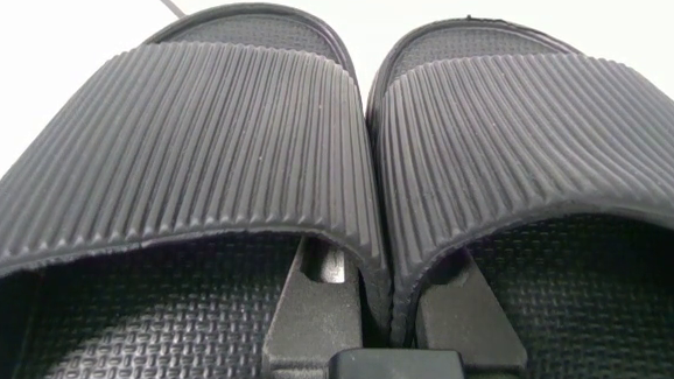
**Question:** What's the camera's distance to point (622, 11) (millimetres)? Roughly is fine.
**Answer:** 327 mm

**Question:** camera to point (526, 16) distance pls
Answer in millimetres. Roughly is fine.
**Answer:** 372 mm

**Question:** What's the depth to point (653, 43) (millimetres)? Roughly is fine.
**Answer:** 324 mm

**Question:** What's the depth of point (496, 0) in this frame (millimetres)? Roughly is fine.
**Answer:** 385 mm

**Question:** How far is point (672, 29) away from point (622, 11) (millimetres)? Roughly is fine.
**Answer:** 41 mm

